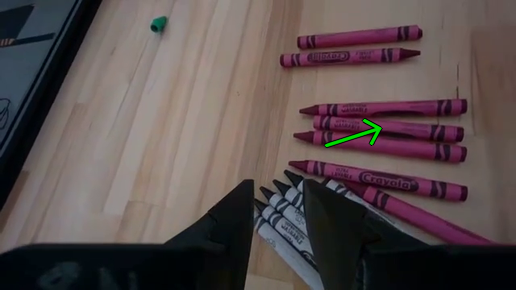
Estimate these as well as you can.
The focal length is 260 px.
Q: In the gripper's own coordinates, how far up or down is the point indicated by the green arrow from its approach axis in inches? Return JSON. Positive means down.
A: {"down_in": -0.5}
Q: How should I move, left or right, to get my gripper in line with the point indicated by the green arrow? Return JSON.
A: {"answer": "right"}
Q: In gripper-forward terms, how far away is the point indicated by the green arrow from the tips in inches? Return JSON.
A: {"answer_in": 2.0}
